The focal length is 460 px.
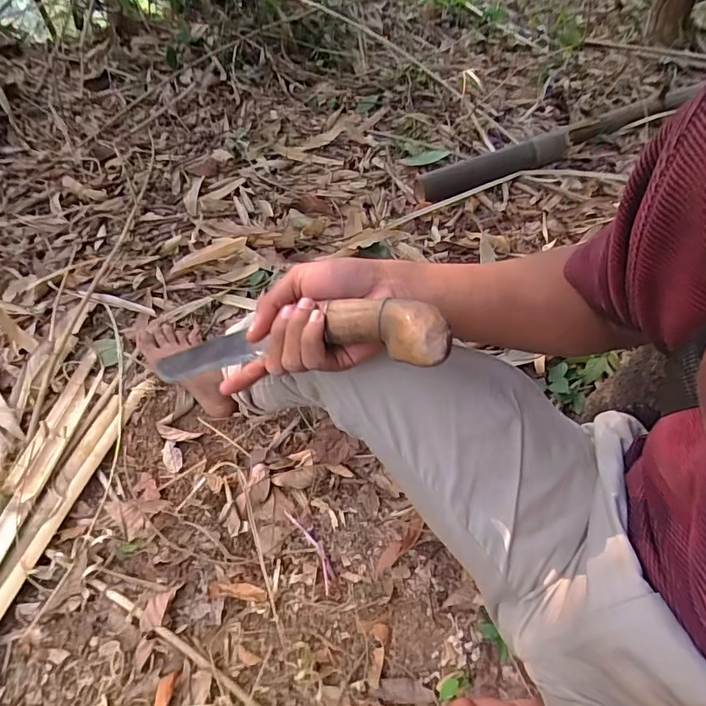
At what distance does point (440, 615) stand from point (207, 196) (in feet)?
3.464

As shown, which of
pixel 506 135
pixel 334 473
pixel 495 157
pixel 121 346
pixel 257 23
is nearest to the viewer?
pixel 334 473

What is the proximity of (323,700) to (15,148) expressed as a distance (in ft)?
4.983

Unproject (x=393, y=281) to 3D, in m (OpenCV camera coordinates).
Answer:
(0.032, -0.057, 0.364)

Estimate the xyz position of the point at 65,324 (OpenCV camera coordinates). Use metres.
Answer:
(-0.541, -0.054, 0.864)

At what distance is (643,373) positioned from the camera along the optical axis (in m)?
0.513

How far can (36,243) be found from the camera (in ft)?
3.369

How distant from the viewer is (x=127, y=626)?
54.6 centimetres

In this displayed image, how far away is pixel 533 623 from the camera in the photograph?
408 mm

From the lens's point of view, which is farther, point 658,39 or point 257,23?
point 658,39

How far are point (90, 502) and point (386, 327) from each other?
588 mm

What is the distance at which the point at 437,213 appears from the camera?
109.8 cm

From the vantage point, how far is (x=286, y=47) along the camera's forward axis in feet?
5.078

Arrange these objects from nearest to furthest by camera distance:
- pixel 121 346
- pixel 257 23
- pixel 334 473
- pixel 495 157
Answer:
pixel 334 473, pixel 121 346, pixel 495 157, pixel 257 23

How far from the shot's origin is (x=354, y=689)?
514 millimetres

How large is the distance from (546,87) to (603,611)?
5.487 ft

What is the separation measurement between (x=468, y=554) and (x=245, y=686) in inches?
12.01

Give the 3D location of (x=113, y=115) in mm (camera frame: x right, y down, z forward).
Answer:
(-752, -745, 1445)

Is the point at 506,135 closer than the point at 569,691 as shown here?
No

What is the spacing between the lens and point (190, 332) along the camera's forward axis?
87.5 cm

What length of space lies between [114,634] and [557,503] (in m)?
0.521

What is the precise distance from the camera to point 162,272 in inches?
38.60
